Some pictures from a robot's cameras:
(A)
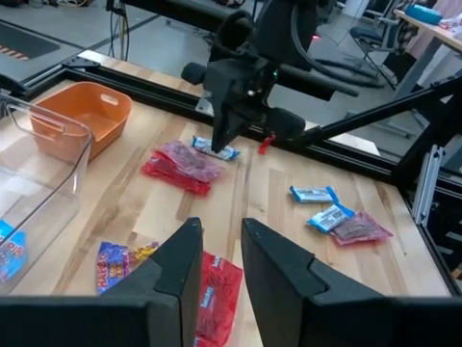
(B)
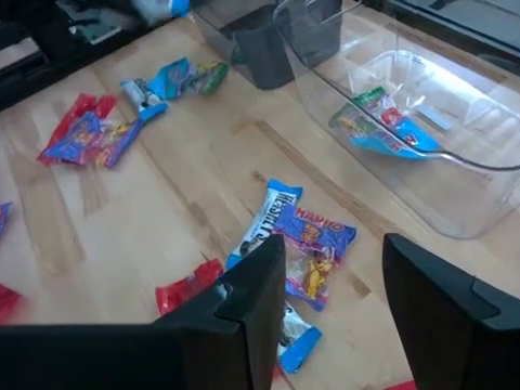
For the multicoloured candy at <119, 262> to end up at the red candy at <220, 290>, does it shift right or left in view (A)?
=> right
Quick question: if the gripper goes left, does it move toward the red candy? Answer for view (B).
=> Yes.
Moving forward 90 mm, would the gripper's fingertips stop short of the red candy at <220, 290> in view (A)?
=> Yes.
